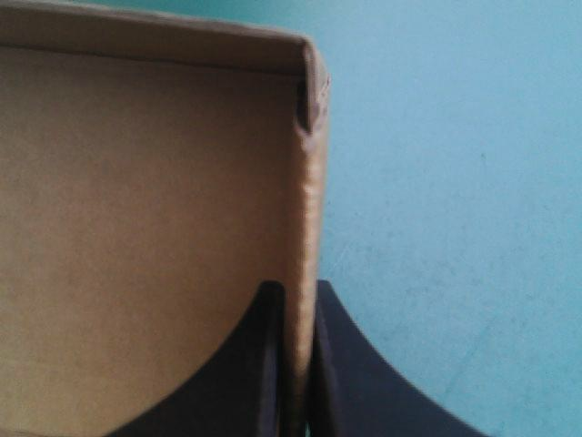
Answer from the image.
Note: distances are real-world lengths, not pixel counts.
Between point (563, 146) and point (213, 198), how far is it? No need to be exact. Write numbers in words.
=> eight inches
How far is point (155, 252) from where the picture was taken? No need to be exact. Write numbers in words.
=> six inches
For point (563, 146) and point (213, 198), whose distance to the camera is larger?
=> point (563, 146)
